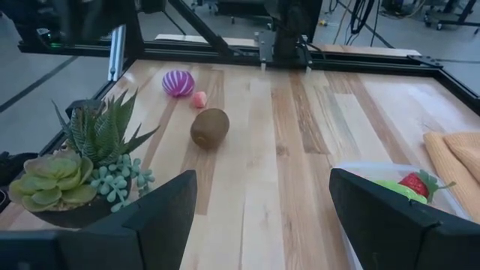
Query: Looking from the bottom of the picture upward, is the fruit at (418, 181) seen later than the brown kiwi?
Result: no
Query: If you removed whichever of the brown kiwi or the fruit at (418, 181) is further right in the image, which would remain?
Result: the brown kiwi
Query: Measuring distance in pixels from the image's bottom edge, which of the brown kiwi or the fruit at (418, 181) is closer?
Result: the fruit
Query: If a vertical line swept across the image from right to left, which would it hit last: the fruit at (418, 181) or the brown kiwi?
Result: the brown kiwi
